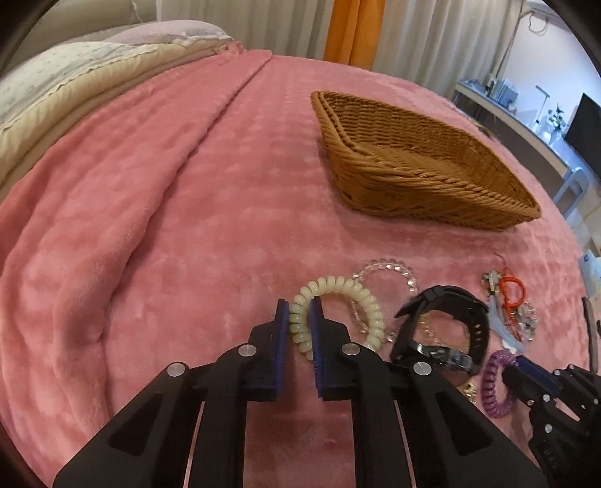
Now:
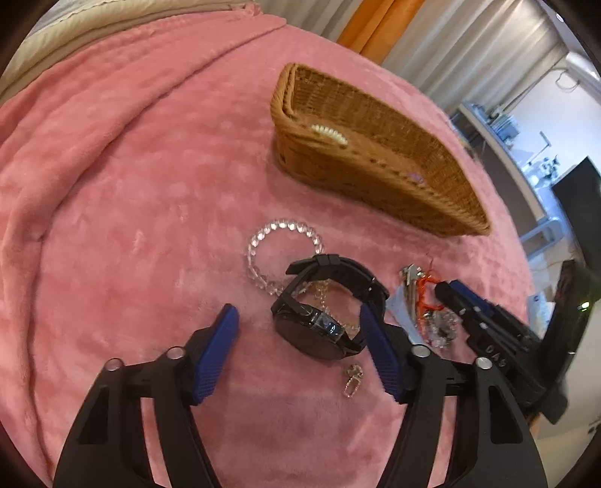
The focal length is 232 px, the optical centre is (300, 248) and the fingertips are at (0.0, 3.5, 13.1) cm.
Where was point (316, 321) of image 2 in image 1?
[448, 359]
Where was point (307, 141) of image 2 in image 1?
[385, 176]
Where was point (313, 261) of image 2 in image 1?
[422, 299]
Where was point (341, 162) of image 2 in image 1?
[418, 189]
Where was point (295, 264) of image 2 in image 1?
[405, 307]
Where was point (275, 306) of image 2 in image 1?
[394, 354]
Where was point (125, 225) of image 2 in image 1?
[206, 309]
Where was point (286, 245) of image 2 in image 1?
[383, 287]
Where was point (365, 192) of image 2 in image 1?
[433, 210]
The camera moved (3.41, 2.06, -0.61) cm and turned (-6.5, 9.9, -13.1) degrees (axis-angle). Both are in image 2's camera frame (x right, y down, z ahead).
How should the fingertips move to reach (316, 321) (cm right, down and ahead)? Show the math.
In image 1: (448, 359)
Lens distortion: too large to triangulate
Estimated depth ≈ 10.9 cm
Right of the camera = (x - centre x) × depth / focal length = (316 - 300) × 10.9 / 232 = 0.8 cm
Down from the camera = (y - centre y) × depth / focal length = (321 - 248) × 10.9 / 232 = 3.4 cm
From the fingertips = (right, down, depth) - fingertips = (0.8, 3.4, 10.9) - (0.0, 3.5, 13.1) = (0.8, -0.1, -2.2) cm
Would closing now pinch that exact spot? yes
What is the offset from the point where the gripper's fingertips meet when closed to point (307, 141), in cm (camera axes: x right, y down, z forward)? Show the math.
In image 1: (385, 176)
Lens distortion: too large to triangulate
Estimated depth ≈ 13.7 cm
Right of the camera ≈ 0.4 cm
Down from the camera ≈ -6.9 cm
From the fingertips = (right, down, depth) - fingertips = (0.4, -6.9, 13.7) - (0.0, 3.5, 13.1) = (0.4, -10.4, 0.6) cm
Would closing now pinch that exact spot? no
